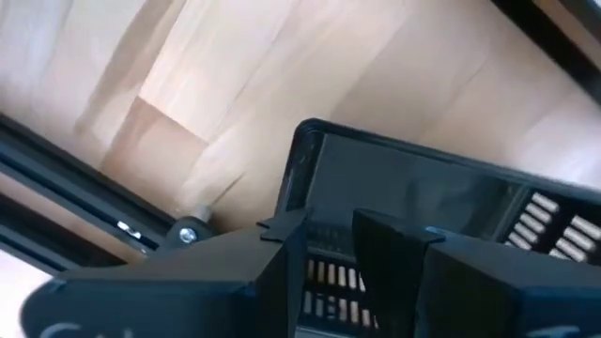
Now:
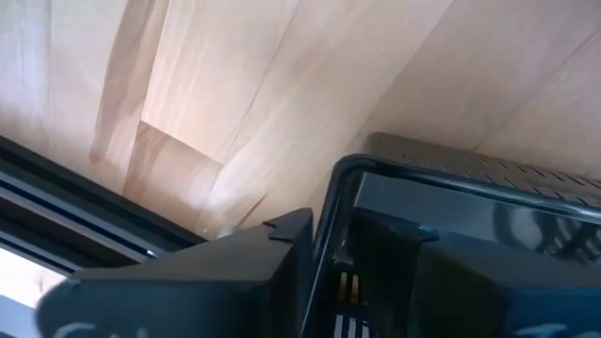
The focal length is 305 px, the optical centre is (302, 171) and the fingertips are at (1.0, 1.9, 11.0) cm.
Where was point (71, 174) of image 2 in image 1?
[49, 143]
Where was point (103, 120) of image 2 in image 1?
[99, 93]
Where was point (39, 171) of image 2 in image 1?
[23, 138]
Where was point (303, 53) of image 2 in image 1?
[288, 56]
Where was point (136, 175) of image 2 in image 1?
[119, 149]
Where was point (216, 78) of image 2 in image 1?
[215, 66]
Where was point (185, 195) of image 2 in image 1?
[164, 172]
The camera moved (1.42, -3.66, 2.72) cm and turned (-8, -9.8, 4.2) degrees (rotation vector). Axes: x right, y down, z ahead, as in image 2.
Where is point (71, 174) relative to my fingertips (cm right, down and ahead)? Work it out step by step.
In image 1: (49, 143)
Lens distortion: small
Corrected for the turn = (49, 143) rotated by (8, 9.8, -4.2) degrees = (121, 120)
Disparity in y = 120 − 174 = -54 px
Pixels from centre = 120 − 171 = -51 px
Depth = (focal length × move down − pixels from centre × move ahead) ÷ disparity = (305 × (-3.66) − (-51) × 2.72) ÷ (-54) = (-1116.3 − (-138.72)) ÷ (-54) = -977.58 ÷ (-54) = 18.1 cm
Right of the camera ≈ -13.9 cm
Down from the camera ≈ 0.2 cm
From the fingertips = (right, down, depth) − fingertips = (-13.9, 0.2, 18.1) − (1.0, 1.9, 11.0) = (-14.9, -1.7, 7.1) cm
Between the fingers? no
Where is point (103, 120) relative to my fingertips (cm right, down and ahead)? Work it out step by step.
In image 1: (99, 93)
Lens distortion: small
Corrected for the turn = (99, 93) rotated by (8, 9.8, -4.2) degrees = (155, 68)
Disparity in x = 155 − 103 = 52 px
Pixels from centre = 155 − 302 = -147 px
Depth = (focal length × move right − pixels from centre × move ahead) ÷ disparity = (305 × 1.42 − (-147) × 2.72) ÷ 52 = (433.1 − (-399.84)) ÷ 52 = 832.94 ÷ 52 = 16.0 cm
Right of the camera ≈ -10.6 cm
Down from the camera ≈ -2.7 cm
From the fingertips = (right, down, depth) − fingertips = (-10.6, -2.7, 16.0) − (1.0, 1.9, 11.0) = (-11.6, -4.6, 5.0) cm
Between the fingers? no
